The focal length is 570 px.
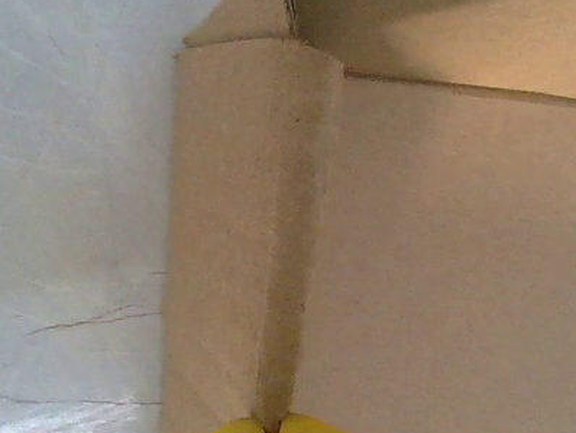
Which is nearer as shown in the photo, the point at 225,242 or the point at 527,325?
the point at 225,242

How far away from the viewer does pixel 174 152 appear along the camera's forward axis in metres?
0.120

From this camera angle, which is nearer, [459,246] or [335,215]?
[335,215]

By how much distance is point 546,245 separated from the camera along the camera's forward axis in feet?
0.573

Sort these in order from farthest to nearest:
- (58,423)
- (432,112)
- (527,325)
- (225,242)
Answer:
(527,325) → (432,112) → (58,423) → (225,242)

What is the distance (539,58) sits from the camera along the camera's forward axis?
0.136 m

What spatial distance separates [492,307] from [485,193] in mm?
36

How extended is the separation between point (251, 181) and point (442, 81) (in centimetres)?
7.3

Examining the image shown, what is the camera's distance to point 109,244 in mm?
120

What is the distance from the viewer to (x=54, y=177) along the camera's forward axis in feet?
0.369

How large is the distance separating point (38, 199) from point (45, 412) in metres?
0.047

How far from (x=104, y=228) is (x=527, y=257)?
123mm

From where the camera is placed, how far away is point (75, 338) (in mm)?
121

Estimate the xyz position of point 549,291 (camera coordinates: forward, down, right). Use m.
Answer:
(0.181, 0.024, 0.082)

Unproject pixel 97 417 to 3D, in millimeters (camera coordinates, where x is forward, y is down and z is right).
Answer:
(127, 46, -44)

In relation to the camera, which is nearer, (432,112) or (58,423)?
(58,423)

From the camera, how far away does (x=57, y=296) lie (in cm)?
11.7

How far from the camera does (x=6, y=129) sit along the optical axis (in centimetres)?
10.7

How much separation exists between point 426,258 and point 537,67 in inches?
2.14

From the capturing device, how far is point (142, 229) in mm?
123

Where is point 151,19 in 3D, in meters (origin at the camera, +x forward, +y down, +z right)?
(0.115, -0.040, -0.028)

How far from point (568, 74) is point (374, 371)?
9.2cm

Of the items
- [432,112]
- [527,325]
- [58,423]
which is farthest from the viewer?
[527,325]
